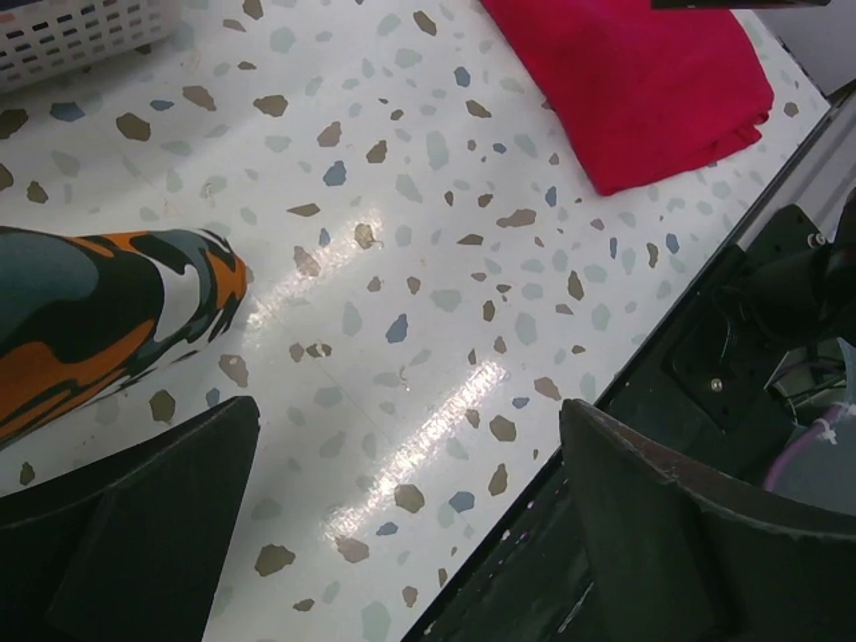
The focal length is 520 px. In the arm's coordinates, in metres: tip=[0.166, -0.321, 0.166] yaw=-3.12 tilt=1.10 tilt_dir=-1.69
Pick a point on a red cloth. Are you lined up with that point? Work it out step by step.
Red cloth: at (658, 94)
Where the gripper would land if lowered straight down: (341, 431)
Offset right in the image ≈ 0.218 m
Offset up in the image ≈ 0.246 m
Image right, in the arm's axes = (cos(yaw), sin(yaw)) = (cos(-3.12), sin(-3.12)) = (-1.000, -0.022)
Image up, in the arm's axes = (-sin(yaw), cos(yaw)) = (0.022, -1.000)
Move = offset right × image right + offset up × image up = 0.218 × (-1.000, -0.022) + 0.246 × (0.022, -1.000) = (-0.213, -0.251) m
Goal = tip + move = (0.166, -0.321) + (-0.213, -0.251) = (-0.047, -0.572) m
Length of the move = √((-0.213)² + (-0.251)²) = 0.329 m
Lined up (within 0.02 m)? 0.329 ≥ 0.02, so no
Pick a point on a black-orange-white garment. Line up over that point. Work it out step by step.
Black-orange-white garment: at (99, 310)
Where the gripper would land if lowered straight down: (341, 431)
Offset right in the image ≈ -0.080 m
Offset up in the image ≈ 0.021 m
Image right, in the arm's axes = (cos(yaw), sin(yaw)) = (cos(-3.12), sin(-3.12)) = (-1.000, -0.022)
Image up, in the arm's axes = (-sin(yaw), cos(yaw)) = (0.022, -1.000)
Move = offset right × image right + offset up × image up = -0.080 × (-1.000, -0.022) + 0.021 × (0.022, -1.000) = (0.080, -0.019) m
Goal = tip + move = (0.166, -0.321) + (0.080, -0.019) = (0.246, -0.340) m
Length of the move = √(0.080² + (-0.019)²) = 0.082 m
Lined up to begin with (within 0.02 m)? 0.082 ≥ 0.02, so no
